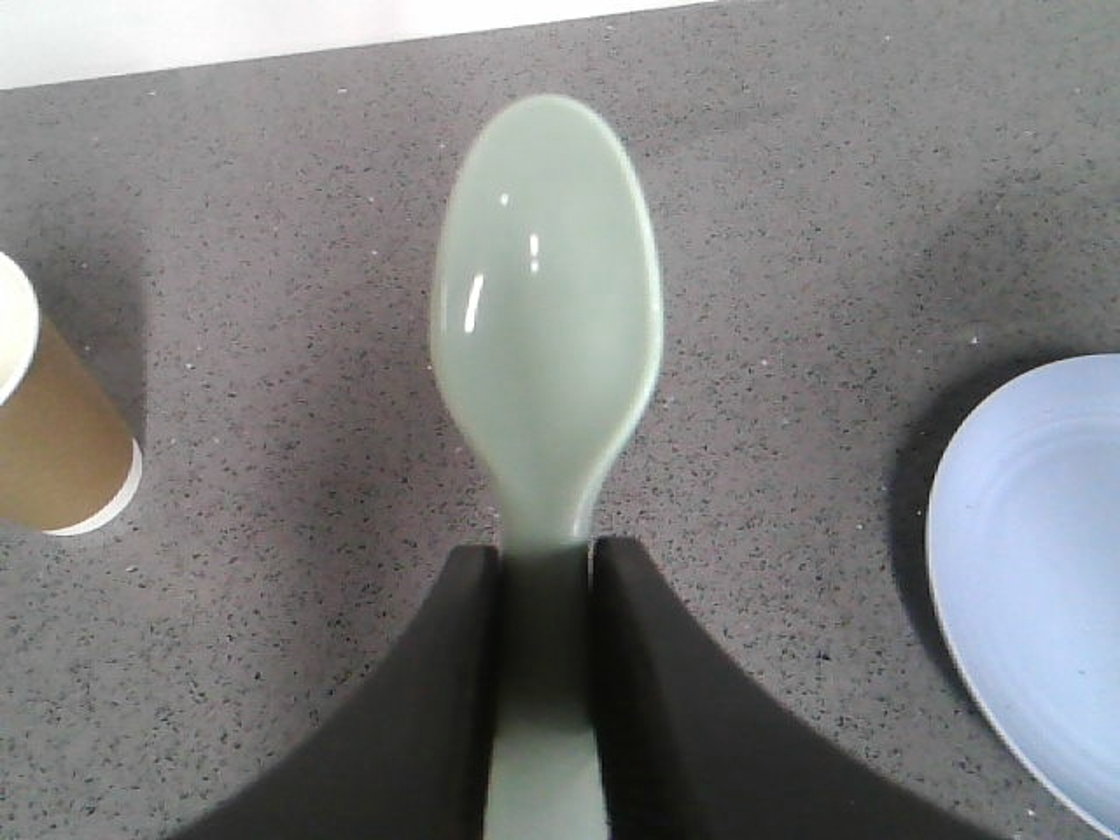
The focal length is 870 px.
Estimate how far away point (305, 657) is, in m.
0.38
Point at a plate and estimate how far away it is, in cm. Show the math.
Pixel: (1024, 499)
Opposite edges: (1023, 375), (1023, 762)
Size in pixels = 762 - 375 = 387 px
True size ≈ 17.0 cm
Distance from the camera = focal length * true size / size in pixels = 870 * 17.0 / 387 = 38.2 cm
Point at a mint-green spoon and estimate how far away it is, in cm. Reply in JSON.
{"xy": [546, 298], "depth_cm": 13.0}
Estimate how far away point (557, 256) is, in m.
0.13
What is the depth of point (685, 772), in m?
0.07
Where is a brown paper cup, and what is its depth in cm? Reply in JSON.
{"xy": [72, 459], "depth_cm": 35.3}
